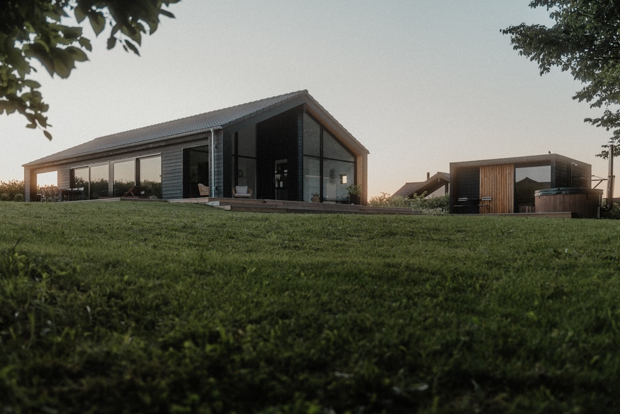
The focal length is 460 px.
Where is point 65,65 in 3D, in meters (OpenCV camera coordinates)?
(-1.46, -0.84, 2.73)

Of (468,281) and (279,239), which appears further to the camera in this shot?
(279,239)

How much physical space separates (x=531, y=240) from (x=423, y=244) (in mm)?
1541

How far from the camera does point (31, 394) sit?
216 centimetres

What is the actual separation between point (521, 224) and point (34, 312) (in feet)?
25.0

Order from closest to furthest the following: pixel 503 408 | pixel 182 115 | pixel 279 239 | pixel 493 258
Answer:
pixel 503 408
pixel 493 258
pixel 279 239
pixel 182 115

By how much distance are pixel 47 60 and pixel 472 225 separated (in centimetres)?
691

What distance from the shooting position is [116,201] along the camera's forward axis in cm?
1355

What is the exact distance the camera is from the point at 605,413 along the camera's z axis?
2129mm

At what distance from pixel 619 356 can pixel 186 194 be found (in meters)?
15.3

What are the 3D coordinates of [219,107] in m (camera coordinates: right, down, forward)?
(-4.25, -4.65, 21.38)

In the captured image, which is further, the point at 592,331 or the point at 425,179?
the point at 425,179

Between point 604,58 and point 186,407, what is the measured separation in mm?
15443

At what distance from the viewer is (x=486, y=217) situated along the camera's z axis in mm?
9797

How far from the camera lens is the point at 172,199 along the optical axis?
55.3ft

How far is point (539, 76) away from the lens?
1476 cm

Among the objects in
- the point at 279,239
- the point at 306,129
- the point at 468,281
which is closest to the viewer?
the point at 468,281

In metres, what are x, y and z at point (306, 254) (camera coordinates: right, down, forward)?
(-0.05, 0.57, 5.55)

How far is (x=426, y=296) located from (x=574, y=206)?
1497cm

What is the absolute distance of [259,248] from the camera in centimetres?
594

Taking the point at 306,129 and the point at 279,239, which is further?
the point at 306,129

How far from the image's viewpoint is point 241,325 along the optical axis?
2996 mm

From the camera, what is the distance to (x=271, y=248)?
232 inches
